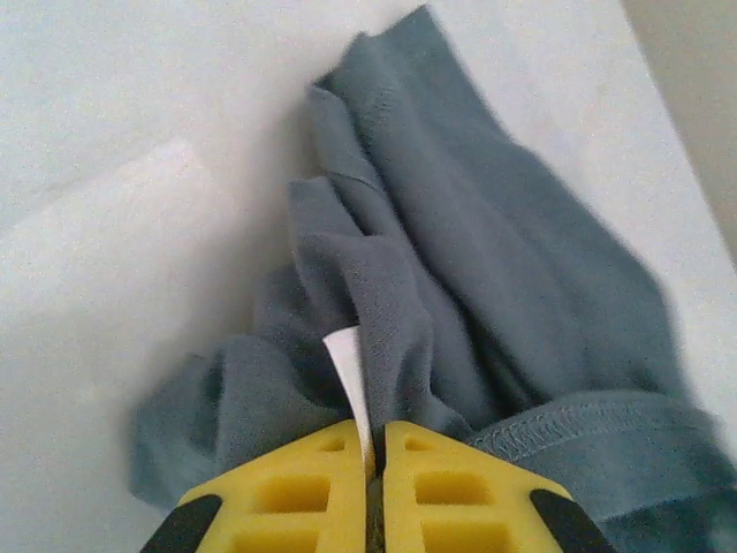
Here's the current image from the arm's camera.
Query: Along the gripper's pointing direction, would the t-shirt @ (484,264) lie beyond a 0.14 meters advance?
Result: No.
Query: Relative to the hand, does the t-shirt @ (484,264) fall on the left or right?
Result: Right.
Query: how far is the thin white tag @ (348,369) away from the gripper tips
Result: 1.9 centimeters.
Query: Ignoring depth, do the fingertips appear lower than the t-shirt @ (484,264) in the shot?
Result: Yes.
